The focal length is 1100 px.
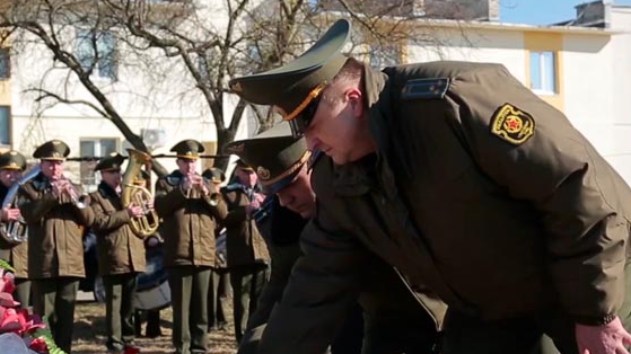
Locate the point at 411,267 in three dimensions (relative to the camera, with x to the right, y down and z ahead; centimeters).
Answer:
(33, 31, 379)

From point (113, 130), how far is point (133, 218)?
21842 millimetres

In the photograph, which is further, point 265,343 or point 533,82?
point 533,82

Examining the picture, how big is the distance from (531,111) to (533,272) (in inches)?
22.7

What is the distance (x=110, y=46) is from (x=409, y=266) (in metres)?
13.7

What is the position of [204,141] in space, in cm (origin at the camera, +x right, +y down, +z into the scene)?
(-312, -100, 3101)

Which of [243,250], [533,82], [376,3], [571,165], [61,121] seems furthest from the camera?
[533,82]

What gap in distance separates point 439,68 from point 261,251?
890 centimetres

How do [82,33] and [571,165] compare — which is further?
[82,33]

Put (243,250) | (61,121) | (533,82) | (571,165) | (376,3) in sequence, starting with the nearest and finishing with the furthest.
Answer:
(571,165) → (243,250) → (376,3) → (61,121) → (533,82)

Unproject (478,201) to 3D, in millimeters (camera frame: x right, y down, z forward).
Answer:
(502, 75, 3455)

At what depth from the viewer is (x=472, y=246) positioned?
11.6ft

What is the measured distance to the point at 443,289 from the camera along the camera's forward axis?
12.4 ft

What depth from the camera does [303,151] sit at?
4.66 meters

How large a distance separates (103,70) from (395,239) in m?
14.2

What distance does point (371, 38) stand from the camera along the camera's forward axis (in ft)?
51.2

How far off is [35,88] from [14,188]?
7.64m

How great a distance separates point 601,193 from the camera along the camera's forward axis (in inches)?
131

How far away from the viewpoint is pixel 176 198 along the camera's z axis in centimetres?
1153

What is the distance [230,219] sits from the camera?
12.0 m

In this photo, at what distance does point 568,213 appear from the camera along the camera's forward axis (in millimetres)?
3294

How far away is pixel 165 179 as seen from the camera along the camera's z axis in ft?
38.8

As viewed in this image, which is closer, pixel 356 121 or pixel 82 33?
pixel 356 121
